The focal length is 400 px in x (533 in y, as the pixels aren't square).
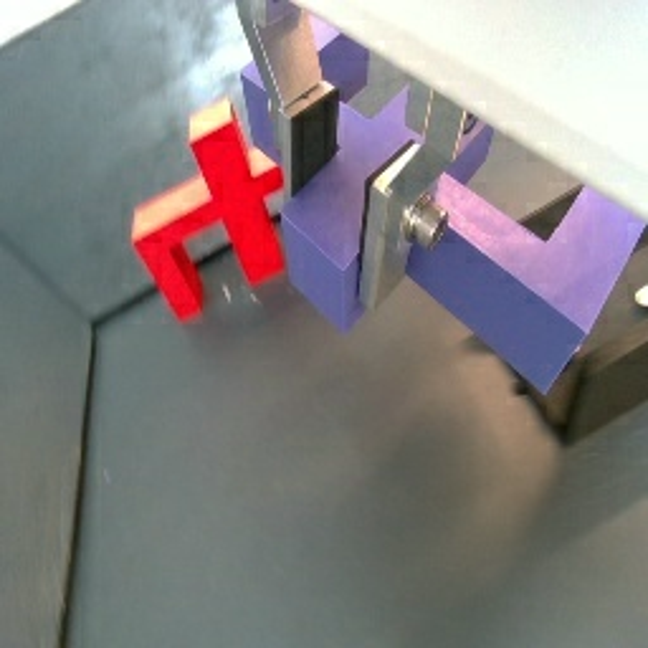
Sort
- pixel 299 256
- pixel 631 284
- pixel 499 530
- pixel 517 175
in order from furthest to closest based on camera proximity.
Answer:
pixel 517 175 → pixel 631 284 → pixel 499 530 → pixel 299 256

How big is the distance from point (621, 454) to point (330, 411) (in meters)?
0.148

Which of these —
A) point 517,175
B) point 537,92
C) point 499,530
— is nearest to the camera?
point 537,92

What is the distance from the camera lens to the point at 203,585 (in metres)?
0.211

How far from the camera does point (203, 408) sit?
0.895 ft

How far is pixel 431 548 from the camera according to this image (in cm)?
19.0

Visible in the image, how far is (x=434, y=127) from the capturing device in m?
0.107

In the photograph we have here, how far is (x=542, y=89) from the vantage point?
62 mm

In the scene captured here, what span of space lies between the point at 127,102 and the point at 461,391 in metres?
0.326

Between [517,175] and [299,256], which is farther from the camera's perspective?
[517,175]

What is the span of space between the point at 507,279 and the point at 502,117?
0.074 meters

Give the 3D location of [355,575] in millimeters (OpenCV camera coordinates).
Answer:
(19, 92, 193)

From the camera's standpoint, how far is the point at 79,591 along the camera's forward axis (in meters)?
0.230

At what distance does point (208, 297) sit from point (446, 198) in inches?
9.11

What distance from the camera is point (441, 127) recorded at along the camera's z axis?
10.6cm

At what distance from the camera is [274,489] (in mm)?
228

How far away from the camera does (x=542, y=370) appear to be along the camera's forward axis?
139 mm

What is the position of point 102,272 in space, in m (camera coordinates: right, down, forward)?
(-0.189, -0.036, 0.348)

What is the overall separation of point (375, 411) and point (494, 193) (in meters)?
0.164

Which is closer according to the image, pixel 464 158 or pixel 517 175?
pixel 464 158

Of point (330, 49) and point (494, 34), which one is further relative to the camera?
point (330, 49)

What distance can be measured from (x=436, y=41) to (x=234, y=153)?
21.1 cm

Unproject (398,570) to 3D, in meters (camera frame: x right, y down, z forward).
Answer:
(0.039, 0.088, 0.189)
